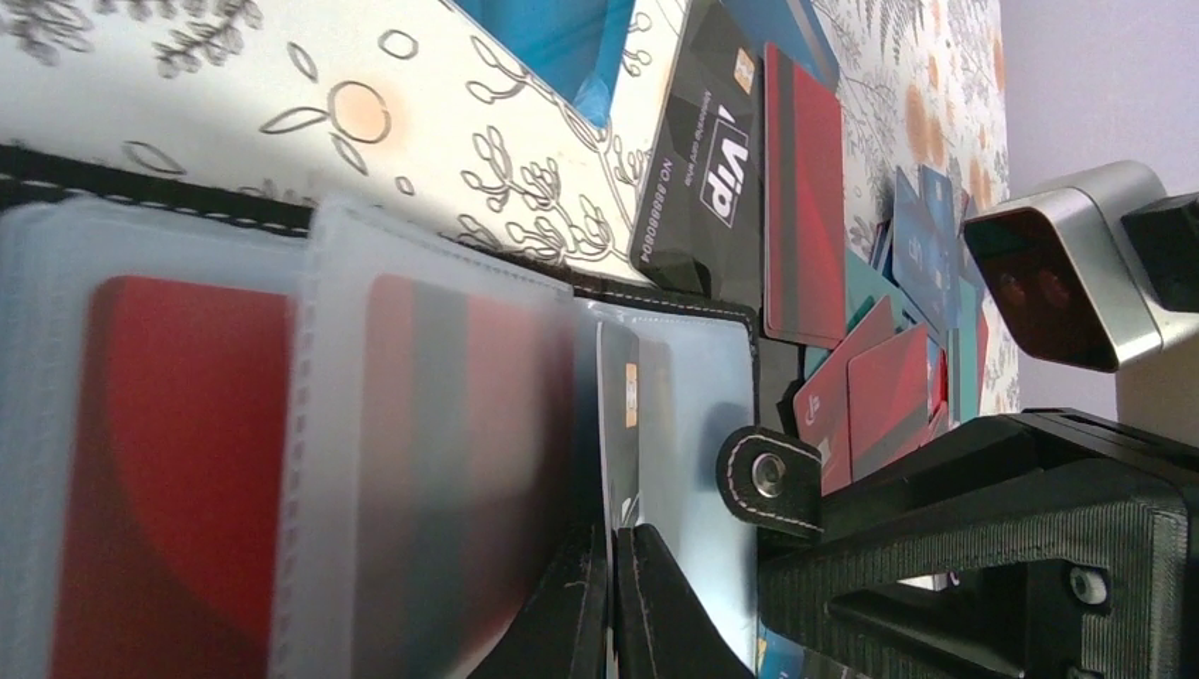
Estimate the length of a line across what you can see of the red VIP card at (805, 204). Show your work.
Physical span ≈ 8.9 cm
Edges: (805, 71), (805, 343)
Span in pixels = 343 − 71 = 272 px
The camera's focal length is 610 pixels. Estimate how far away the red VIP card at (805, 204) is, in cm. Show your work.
Depth = focal length × physical span ÷ span in pixels = 610 × 8.9 ÷ 272 = 20.0 cm
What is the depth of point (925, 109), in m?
0.33
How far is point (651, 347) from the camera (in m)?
0.13
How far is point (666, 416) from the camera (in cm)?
12.8
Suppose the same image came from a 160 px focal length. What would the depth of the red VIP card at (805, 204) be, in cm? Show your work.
Depth = focal length × physical span ÷ span in pixels = 160 × 8.9 ÷ 272 = 5.2 cm
